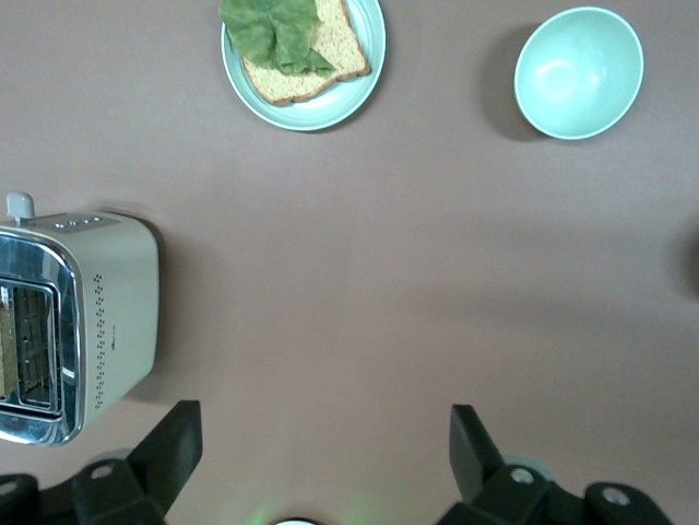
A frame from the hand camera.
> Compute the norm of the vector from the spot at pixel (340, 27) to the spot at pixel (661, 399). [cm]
65.8 centimeters.
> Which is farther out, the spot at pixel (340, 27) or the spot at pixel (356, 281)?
The spot at pixel (356, 281).
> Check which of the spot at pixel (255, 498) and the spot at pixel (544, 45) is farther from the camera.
The spot at pixel (255, 498).
